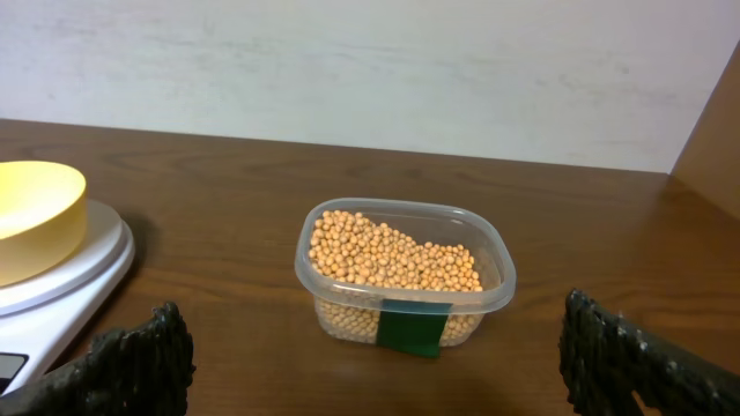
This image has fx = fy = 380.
**Question:** Moving forward 9 centimetres along where it's aimed, does the hand stay short of the white scale at (50, 302)?
**Answer:** Yes

**Question:** Which direction, left or right, aligns the end effector with the white scale at (50, 302)?
**Answer:** Left

**Question:** i need the depth for the pale yellow bowl at (42, 185)
(Unit: centimetres)
**Answer:** 30.8 centimetres

**Question:** Operator question: is the pale yellow bowl at (42, 185) to the gripper's left in this view?
**Answer:** Yes

